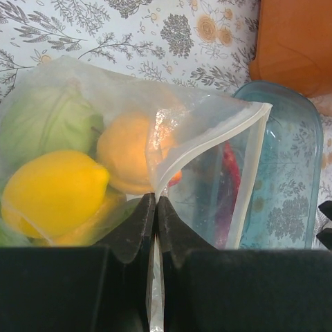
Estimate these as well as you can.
- Teleop here, how wide is the yellow lemon near (54, 193) so I can set the jaws?
A. 14 cm
B. 5 cm
C. 25 cm
D. 8 cm
- D
- What's the distance from my viewpoint to the yellow lemon near (54, 193)?
A. 10 cm
B. 21 cm
C. 2 cm
D. 5 cm
- B
